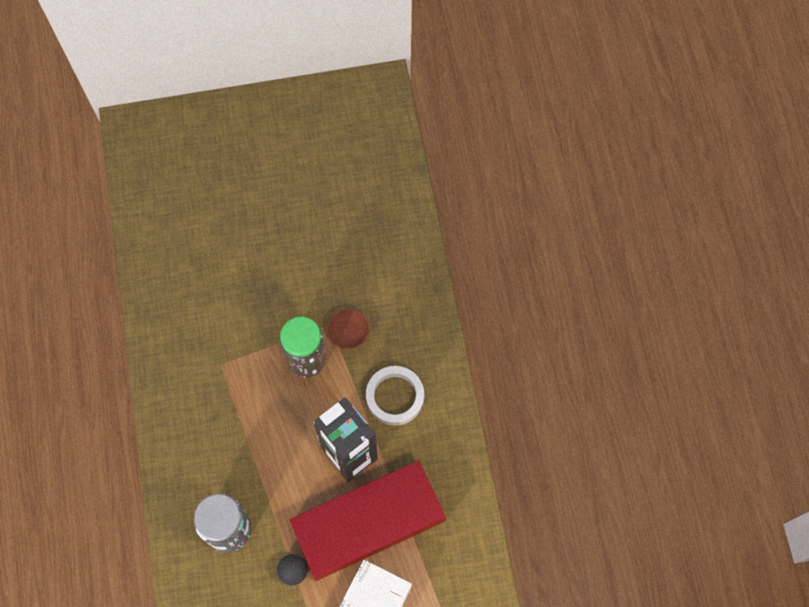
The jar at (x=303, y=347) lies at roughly 6.7 ft from the camera.
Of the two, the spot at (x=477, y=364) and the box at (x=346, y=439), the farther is the spot at (x=477, y=364).
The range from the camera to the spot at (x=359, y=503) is 6.7 ft.
